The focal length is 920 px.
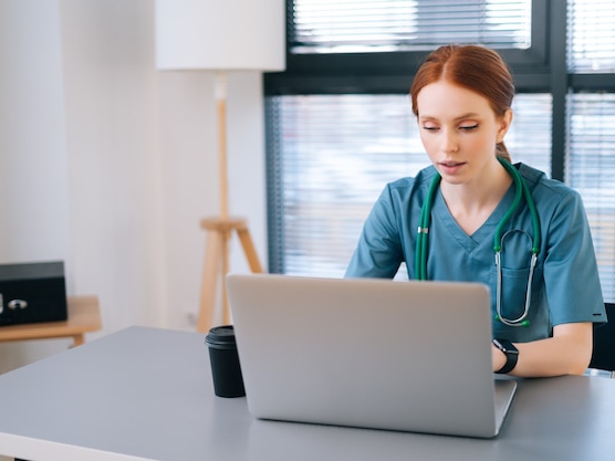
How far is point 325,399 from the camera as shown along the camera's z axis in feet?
4.31

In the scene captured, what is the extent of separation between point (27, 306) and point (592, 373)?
1.76 m

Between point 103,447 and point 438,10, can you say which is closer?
point 103,447

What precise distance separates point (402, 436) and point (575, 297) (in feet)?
1.70

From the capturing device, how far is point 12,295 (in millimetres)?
2516

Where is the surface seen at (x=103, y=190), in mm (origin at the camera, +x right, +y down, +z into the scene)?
(-679, -132, 3084)

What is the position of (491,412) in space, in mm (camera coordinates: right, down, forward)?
(249, 247, 1246)

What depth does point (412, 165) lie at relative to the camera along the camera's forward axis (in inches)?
123

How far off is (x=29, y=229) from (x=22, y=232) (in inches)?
1.0

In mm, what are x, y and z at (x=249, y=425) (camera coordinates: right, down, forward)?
(-85, 286, 1359)

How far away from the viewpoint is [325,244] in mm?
3288

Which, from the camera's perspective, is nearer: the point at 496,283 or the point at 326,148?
the point at 496,283

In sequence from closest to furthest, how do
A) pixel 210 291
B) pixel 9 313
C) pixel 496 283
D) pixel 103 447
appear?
pixel 103 447, pixel 496 283, pixel 9 313, pixel 210 291

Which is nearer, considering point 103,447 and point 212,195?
point 103,447

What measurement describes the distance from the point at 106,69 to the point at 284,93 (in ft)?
2.05

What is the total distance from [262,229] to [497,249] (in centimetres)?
168

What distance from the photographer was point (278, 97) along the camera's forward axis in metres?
3.30

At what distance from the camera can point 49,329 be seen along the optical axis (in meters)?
2.49

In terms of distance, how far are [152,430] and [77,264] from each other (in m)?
1.71

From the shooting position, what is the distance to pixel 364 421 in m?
1.31

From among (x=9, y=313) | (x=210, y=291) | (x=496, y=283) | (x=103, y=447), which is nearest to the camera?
(x=103, y=447)

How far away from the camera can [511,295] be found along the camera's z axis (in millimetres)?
1766

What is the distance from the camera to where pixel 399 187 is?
193 centimetres
